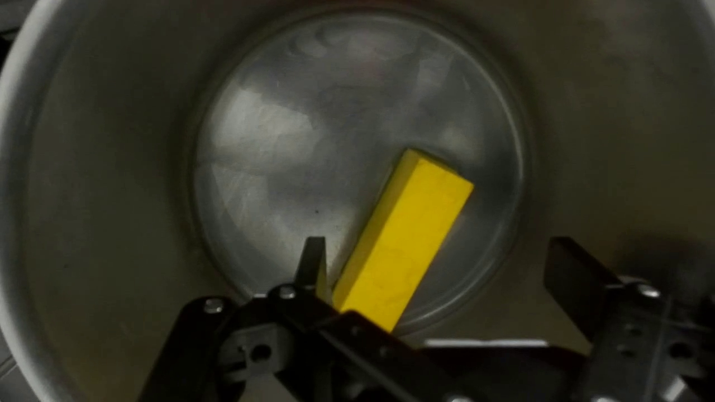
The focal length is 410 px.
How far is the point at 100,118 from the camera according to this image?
109 millimetres

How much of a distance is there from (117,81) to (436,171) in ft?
0.365

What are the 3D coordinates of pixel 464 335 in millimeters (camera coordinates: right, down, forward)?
(50, 63, 196)

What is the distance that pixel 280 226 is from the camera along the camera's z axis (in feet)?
0.634

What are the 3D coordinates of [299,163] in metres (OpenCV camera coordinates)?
(-0.027, -0.018, 0.186)

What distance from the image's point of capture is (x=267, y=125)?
0.180m

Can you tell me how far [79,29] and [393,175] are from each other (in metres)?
0.128

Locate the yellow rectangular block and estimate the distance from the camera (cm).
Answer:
(405, 239), 17.1 cm

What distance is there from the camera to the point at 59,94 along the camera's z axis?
0.091 m

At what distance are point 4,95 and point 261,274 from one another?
13.1 cm

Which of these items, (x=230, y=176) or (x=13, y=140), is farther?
(x=230, y=176)

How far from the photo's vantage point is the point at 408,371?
7.7cm

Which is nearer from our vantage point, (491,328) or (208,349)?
(208,349)

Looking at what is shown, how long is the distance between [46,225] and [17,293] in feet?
0.056

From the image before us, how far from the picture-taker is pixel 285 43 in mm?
170

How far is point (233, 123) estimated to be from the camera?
0.178 meters

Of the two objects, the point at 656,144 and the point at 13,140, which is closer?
the point at 13,140

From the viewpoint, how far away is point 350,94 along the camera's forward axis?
179mm

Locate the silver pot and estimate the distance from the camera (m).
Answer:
[19,139], 0.087 m
